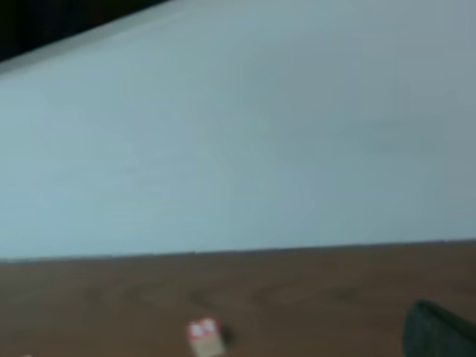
Input: How far in front of the tool tip does the block near (x=202, y=330) sit along the gripper's axis, ignoring sideways offset (millimeters)? Answer in a sentence.
Output: The block near (x=202, y=330) is 295 mm ahead.
Input: Does the block near (x=202, y=330) appear on the left or right relative to the tool tip? Tell me briefly.
Output: right
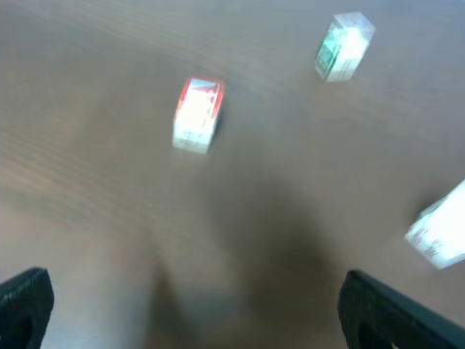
Input: How far in front of the tool tip does the cube near (x=351, y=28) sit along the gripper's axis, ignoring sideways offset (millimeters)? Answer in a sentence.
Output: The cube near (x=351, y=28) is 261 mm ahead.
Input: Does the cube near (x=351, y=28) appear on the left or right relative to the tool tip? Tell me briefly.
Output: right
